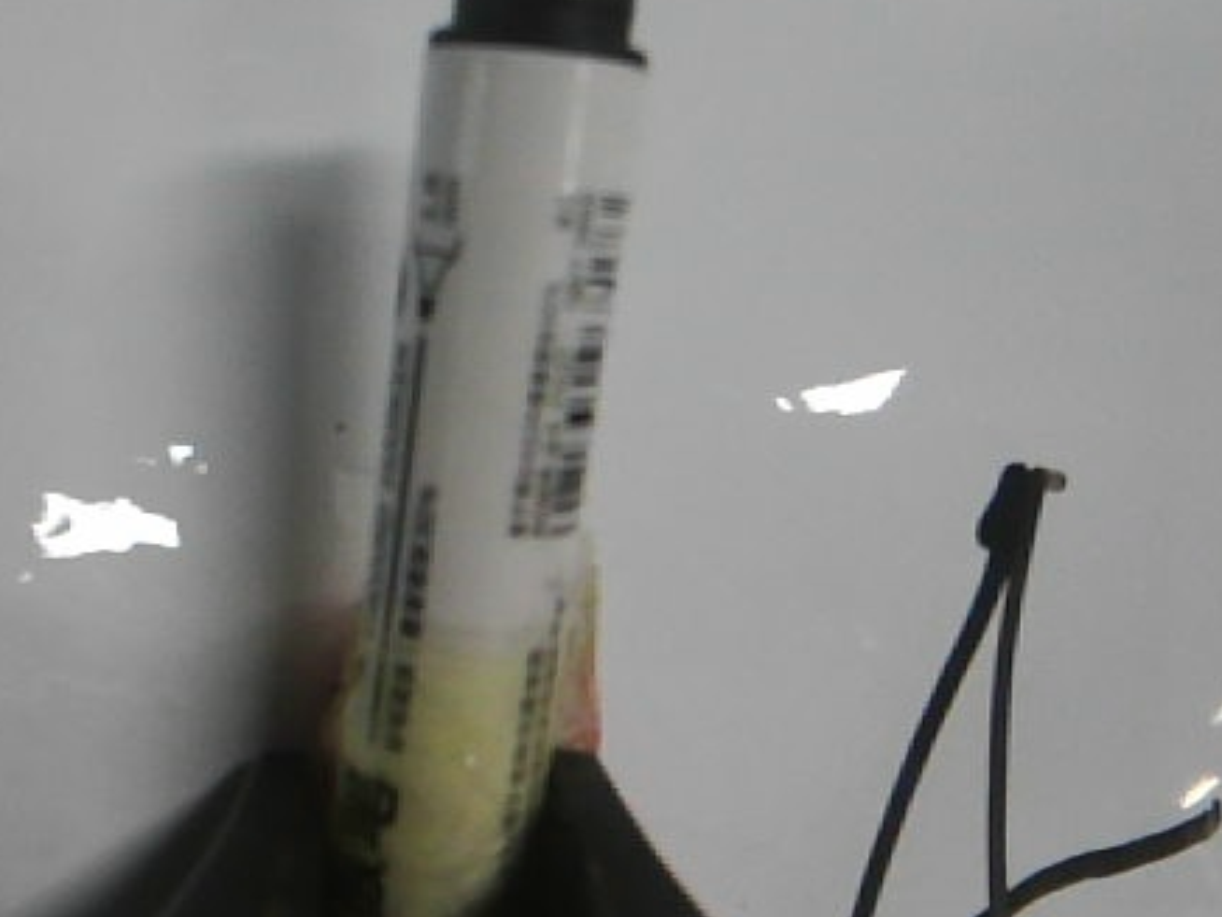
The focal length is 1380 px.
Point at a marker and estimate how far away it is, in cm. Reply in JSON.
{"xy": [531, 77], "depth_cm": 9.1}
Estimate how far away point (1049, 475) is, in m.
0.158
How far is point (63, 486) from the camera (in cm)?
11.1
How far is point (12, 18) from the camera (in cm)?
10.4
